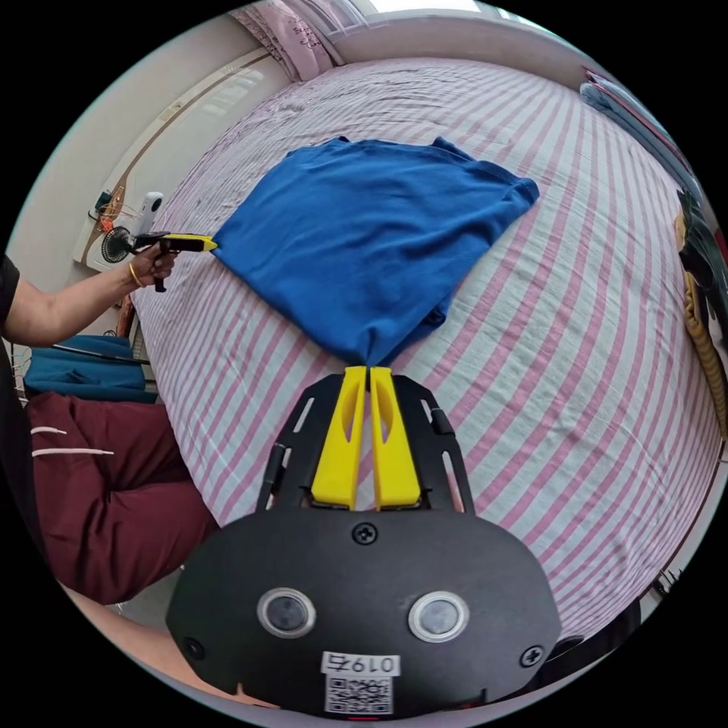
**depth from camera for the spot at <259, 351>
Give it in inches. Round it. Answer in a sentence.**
The spot at <259, 351> sits 10 in from the camera.

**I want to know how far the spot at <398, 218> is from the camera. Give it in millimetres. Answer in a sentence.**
Along the camera's viewing axis, the spot at <398, 218> is 199 mm out.

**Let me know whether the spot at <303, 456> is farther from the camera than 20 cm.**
no

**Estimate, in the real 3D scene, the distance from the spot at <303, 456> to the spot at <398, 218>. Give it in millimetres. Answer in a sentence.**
In the real scene, the spot at <303, 456> and the spot at <398, 218> are separated by 243 mm, point to point.

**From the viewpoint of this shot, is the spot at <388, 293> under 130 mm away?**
no

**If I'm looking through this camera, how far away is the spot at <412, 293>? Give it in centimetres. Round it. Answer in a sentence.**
Measured from the camera, the spot at <412, 293> is 18 cm away.

